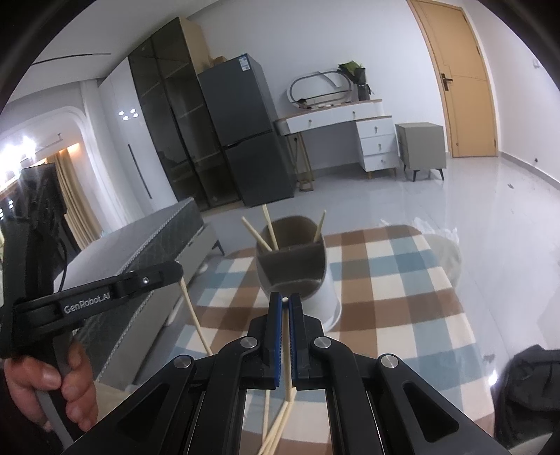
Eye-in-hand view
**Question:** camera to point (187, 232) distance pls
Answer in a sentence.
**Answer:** The range from the camera to point (187, 232) is 111.4 cm.

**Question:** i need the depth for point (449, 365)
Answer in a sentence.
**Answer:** Point (449, 365) appears at a camera distance of 20.9 cm.

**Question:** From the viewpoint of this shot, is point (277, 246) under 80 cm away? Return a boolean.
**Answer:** True

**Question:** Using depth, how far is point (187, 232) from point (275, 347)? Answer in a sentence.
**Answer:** The actual distance between point (187, 232) and point (275, 347) is close to 117.6 cm.

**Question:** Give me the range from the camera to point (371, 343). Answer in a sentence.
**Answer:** The camera sees point (371, 343) at a depth of 29.8 cm.

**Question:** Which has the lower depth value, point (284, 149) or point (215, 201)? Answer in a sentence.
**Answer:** Checking point (284, 149) against point (215, 201), the one with less depth is point (284, 149).

